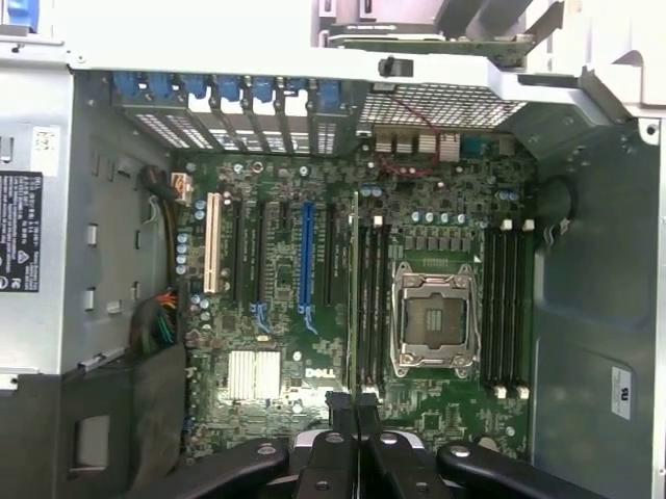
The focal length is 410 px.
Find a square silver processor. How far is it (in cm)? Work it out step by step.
Pixel: (433, 317)
Opposite edges: (435, 274), (435, 367)
Apparent size = 367 − 274 = 93 px
Real size ≈ 8.2 cm
Depth = focal length × real size / apparent size = 410 × 8.2 / 93 = 36.2 cm
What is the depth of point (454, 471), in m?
0.088
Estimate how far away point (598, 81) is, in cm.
22.8
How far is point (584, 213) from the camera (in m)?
0.303
